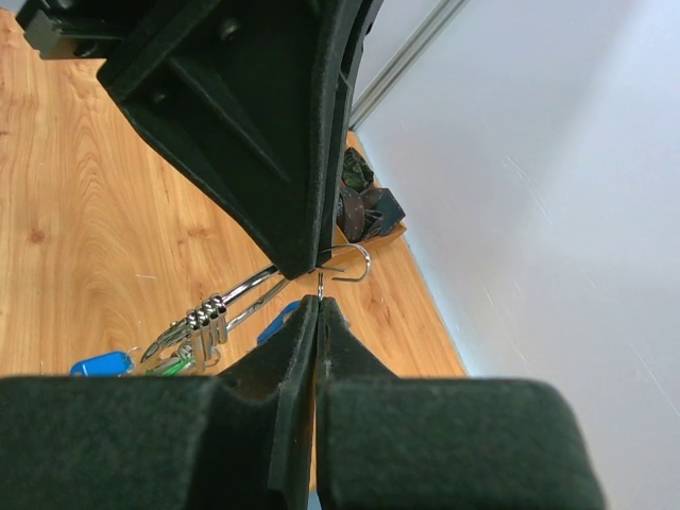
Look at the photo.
camera distance difference point column 499, row 322 vs point column 627, row 492 ... 0.143 m
closest to lens, point column 302, row 123 or point column 534, row 112 ... Point column 302, row 123
extra camera distance point column 558, row 296 compared to point column 191, row 232 ... 0.114 m
